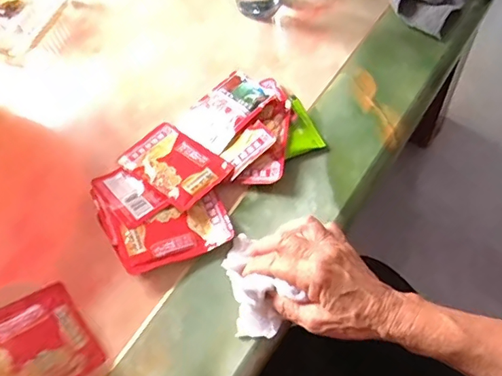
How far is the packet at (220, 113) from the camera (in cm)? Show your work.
Edges: (254, 80), (195, 141)
Actual size ≈ 8.9 cm
Apparent size = √((254 - 195)² + (141 - 80)²) = 85 px
Focal length ≈ 500 px
Distance = focal length · actual size / apparent size = 500 · 8.9 / 85 = 52.4 cm
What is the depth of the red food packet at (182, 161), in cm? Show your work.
Edges: (141, 139), (210, 190)
Actual size ≈ 8.5 cm
Apparent size = √((210 - 141)² + (190 - 139)²) = 86 px
Distance = focal length · actual size / apparent size = 500 · 8.5 / 86 = 49.4 cm
